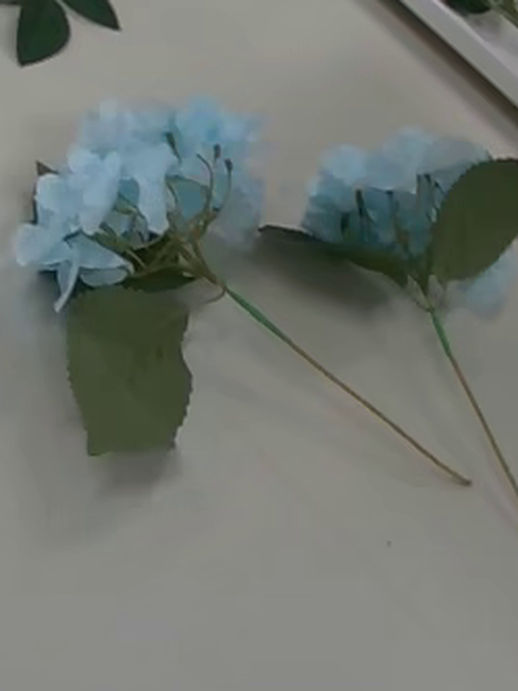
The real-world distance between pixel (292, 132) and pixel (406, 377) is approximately 20.8 cm.
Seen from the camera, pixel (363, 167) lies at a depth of 49.5 cm.
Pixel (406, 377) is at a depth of 53.7 cm.
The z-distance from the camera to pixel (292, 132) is 61.0 cm.
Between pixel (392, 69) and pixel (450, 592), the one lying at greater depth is pixel (392, 69).
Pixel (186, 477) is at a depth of 42.1 cm.
